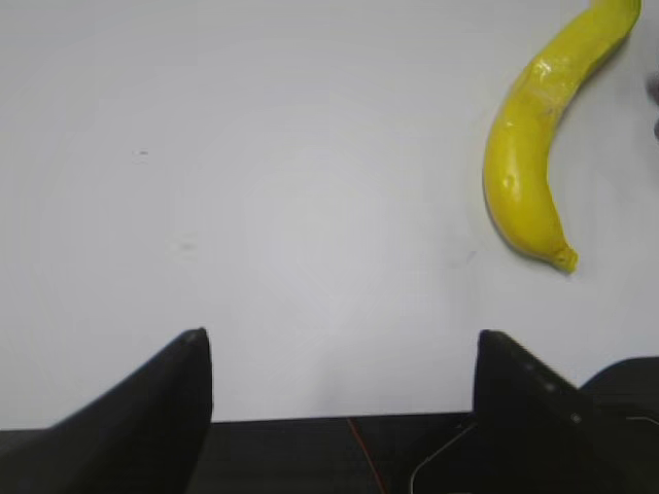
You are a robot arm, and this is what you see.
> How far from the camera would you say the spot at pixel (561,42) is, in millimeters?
about 305 millimeters
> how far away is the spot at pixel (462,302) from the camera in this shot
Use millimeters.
about 301 millimeters
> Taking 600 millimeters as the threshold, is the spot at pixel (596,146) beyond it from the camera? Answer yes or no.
no
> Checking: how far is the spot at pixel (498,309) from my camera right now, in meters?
about 0.298 meters
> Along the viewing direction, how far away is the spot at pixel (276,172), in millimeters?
about 334 millimeters
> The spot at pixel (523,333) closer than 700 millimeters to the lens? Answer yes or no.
yes
